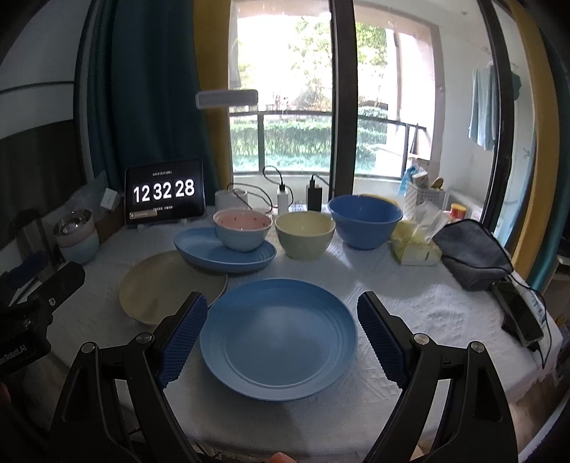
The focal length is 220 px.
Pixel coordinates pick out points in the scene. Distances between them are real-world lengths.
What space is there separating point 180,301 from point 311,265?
0.807 feet

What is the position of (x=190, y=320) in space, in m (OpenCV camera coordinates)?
(-0.043, 0.041, 0.091)

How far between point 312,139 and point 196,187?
1680 millimetres

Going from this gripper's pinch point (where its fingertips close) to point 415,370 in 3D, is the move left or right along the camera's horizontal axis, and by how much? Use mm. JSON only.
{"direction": "right", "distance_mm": 45}

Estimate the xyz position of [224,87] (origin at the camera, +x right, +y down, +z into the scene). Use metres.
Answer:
(-0.152, -0.389, 0.481)

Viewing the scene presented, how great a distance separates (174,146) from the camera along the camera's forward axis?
578 millimetres

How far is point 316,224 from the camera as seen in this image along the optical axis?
1.557ft

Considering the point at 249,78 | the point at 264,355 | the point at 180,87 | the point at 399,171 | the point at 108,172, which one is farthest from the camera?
the point at 399,171

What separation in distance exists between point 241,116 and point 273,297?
2004 mm

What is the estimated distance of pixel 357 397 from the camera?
18.2cm

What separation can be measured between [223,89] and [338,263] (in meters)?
0.478

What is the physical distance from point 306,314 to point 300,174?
194.9 centimetres

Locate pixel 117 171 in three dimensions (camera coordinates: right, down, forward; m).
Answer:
(-0.578, -0.215, 0.590)

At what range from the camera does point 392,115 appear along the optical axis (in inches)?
70.30

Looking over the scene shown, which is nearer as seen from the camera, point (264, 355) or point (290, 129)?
point (264, 355)

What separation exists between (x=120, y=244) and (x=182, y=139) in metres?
0.343

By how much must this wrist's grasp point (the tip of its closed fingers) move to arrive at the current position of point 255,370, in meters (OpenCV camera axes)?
(-0.032, 0.125, 0.090)

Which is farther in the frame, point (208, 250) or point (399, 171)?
point (399, 171)

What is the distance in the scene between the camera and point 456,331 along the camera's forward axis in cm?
23.0

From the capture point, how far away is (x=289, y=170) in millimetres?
2143

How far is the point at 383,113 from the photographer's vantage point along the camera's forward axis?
1.795m

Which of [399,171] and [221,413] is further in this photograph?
[399,171]

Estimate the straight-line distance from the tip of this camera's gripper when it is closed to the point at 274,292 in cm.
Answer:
20.8

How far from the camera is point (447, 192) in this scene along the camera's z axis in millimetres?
1928

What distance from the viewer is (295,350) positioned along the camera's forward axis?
9.60 inches

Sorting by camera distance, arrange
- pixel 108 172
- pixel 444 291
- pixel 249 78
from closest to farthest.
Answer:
pixel 444 291, pixel 108 172, pixel 249 78

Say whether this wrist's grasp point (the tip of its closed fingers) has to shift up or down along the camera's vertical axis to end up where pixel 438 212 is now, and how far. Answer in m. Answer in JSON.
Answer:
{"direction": "up", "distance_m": 0.080}
